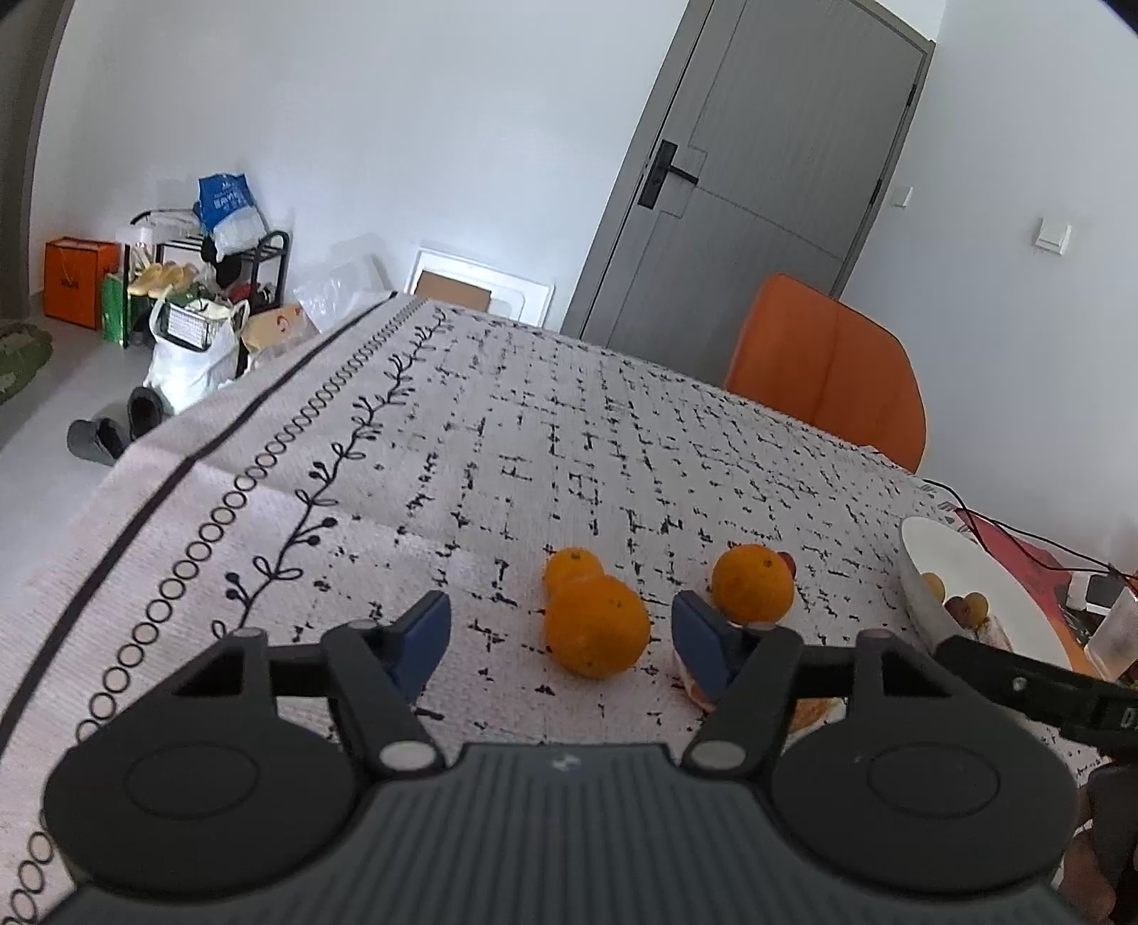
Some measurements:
Operator: Would pulling the white plate at (930, 547) to the right bring it closer to the centre of the photo? Return JSON.
Robot: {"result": "no"}
Operator: Suppose a sheet of paper hides the photo's left half. Would most of the white plate at (930, 547) be hidden? Return JSON.
Robot: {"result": "no"}
